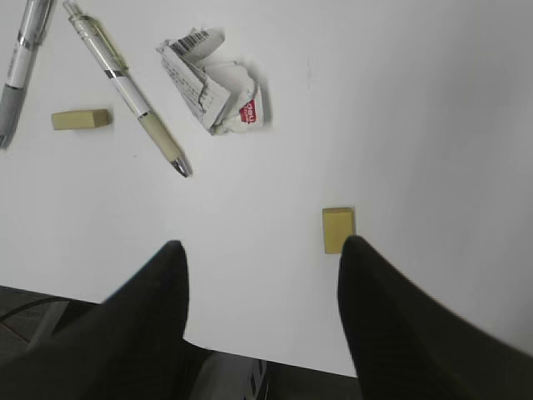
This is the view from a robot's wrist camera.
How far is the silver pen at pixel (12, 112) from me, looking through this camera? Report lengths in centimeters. 31.1 cm
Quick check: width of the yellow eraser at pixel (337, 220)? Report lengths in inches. 0.9 in
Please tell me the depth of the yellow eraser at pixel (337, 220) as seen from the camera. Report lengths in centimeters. 29.6 cm
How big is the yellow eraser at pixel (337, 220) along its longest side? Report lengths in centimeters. 3.4 cm
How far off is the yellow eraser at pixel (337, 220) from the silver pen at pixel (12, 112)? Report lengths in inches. 10.1 in
